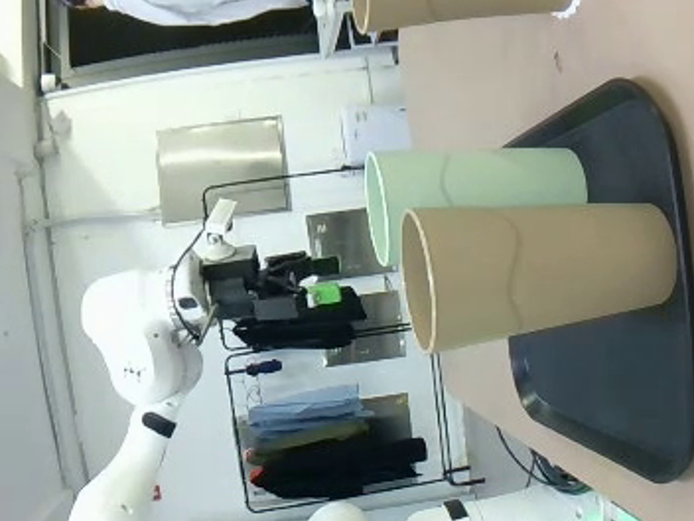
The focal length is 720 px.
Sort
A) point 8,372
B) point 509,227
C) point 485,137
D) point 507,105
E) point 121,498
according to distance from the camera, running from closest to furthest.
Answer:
point 509,227
point 507,105
point 485,137
point 121,498
point 8,372

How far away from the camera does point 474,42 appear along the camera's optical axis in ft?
2.448

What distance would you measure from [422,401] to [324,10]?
2.385 metres

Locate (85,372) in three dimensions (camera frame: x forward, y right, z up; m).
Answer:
(4.306, -1.667, -0.676)

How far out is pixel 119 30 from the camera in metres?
4.511

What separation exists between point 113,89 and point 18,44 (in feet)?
2.326

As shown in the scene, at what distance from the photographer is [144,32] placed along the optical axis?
14.825ft

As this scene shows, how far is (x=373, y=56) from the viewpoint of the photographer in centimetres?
455.9

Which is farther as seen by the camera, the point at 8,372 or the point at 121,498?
the point at 8,372

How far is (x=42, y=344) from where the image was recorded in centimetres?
406.0

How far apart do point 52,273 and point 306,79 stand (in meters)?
2.034

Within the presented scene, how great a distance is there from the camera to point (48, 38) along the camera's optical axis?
4420 millimetres

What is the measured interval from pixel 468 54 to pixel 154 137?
3968mm

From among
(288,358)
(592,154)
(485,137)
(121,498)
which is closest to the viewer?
(592,154)

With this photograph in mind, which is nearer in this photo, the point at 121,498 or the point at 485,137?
the point at 485,137

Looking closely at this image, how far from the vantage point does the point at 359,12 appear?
51.5 centimetres

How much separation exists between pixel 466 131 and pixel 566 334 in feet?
1.087

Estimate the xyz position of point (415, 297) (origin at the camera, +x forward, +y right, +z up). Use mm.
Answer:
(455, 43, -23)

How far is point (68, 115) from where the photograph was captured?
4.434 m

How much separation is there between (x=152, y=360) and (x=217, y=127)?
3806 millimetres

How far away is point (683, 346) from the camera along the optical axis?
15.33 inches

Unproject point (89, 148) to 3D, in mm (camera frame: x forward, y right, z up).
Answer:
(4424, -1661, 755)
